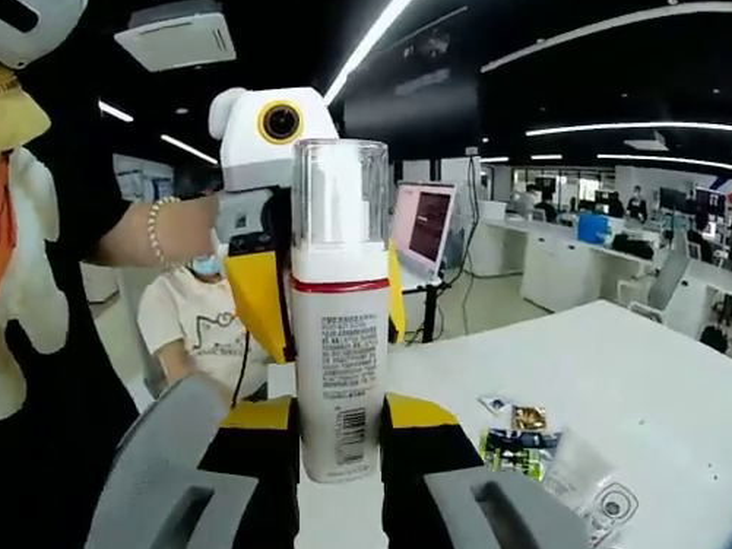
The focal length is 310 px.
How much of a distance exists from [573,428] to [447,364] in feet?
1.013

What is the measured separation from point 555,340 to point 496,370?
0.247 m

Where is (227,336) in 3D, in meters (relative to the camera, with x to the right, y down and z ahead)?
(-0.395, 0.182, 0.812)

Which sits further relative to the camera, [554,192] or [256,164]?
[554,192]

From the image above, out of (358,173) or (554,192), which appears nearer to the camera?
(358,173)

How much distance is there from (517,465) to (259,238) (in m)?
0.442

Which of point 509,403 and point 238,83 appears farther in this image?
point 238,83

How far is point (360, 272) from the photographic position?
0.085 metres

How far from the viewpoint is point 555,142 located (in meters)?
4.619

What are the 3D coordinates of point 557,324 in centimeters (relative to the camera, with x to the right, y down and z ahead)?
(57.2, 15.4, 78.5)

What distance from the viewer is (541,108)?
3765 mm

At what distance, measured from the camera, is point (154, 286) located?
761 millimetres

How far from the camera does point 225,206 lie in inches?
6.33

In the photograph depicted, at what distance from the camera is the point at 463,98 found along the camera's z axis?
0.533 metres

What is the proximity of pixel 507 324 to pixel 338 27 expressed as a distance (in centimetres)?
315.0

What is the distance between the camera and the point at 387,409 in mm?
99

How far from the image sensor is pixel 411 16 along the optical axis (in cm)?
213.6

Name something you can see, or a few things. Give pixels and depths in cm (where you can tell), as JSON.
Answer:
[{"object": "clear jar", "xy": [610, 507]}, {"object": "white pump bottle", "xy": [339, 349], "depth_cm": 9.0}]
